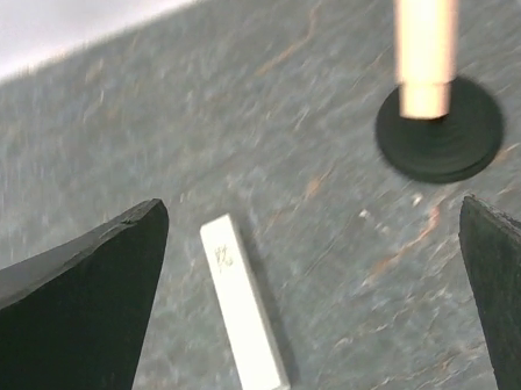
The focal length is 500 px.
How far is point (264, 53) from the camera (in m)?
0.579
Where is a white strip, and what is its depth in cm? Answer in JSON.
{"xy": [262, 374], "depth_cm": 36.8}
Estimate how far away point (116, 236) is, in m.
0.113
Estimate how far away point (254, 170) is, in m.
0.497
